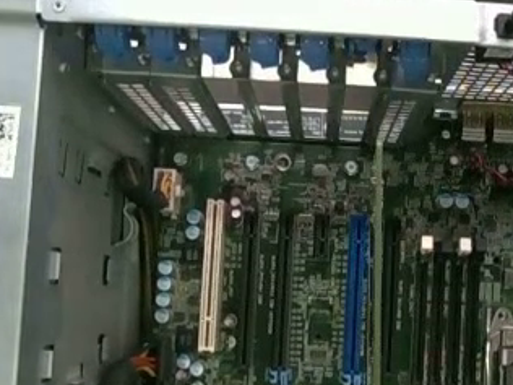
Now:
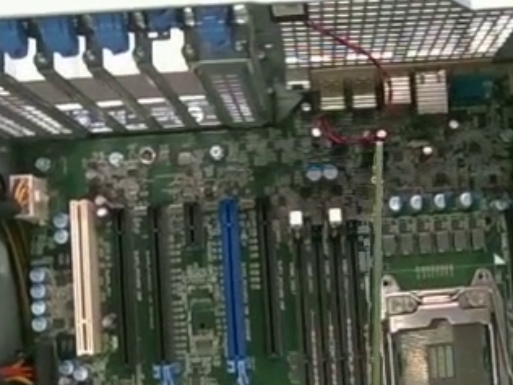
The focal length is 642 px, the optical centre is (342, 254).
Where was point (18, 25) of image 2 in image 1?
[228, 33]
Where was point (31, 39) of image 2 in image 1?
[233, 47]
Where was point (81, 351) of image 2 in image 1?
[203, 348]
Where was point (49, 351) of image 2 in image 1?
[168, 343]
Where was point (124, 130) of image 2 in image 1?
[265, 135]
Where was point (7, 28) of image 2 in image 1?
[217, 35]
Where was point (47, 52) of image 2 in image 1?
[245, 61]
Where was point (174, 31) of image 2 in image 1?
[370, 55]
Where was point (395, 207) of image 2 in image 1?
out of view
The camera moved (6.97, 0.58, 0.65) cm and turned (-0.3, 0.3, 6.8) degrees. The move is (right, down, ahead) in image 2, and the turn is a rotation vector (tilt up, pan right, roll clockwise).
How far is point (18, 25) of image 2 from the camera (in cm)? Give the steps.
Same point in image 1: (228, 33)
Lens distortion: small
Without the rotation = (228, 33) rotated by (0.3, -0.3, -6.8) degrees = (199, 44)
Shift in x = 199 − 18 = 181 px
Pixels from centre = 199 − 342 = -143 px
Depth = (focal length × move right − pixels from centre × move ahead) / shift = (642 × 6.97 − (-143) × 0.65) / 181 = (4474.74 − (-92.95)) / 181 = 4567.69 / 181 = 25.2 cm
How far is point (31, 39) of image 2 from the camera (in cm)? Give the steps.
Same point in image 1: (233, 47)
Lens distortion: small
Without the rotation = (233, 47) rotated by (0.3, -0.3, -6.8) degrees = (205, 58)
Shift in x = 205 − 31 = 174 px
Pixels from centre = 205 − 342 = -137 px
Depth = (focal length × move right − pixels from centre × move ahead) / shift = (642 × 6.97 − (-137) × 0.65) / 174 = (4474.74 − (-89.05)) / 174 = 4563.79 / 174 = 26.2 cm
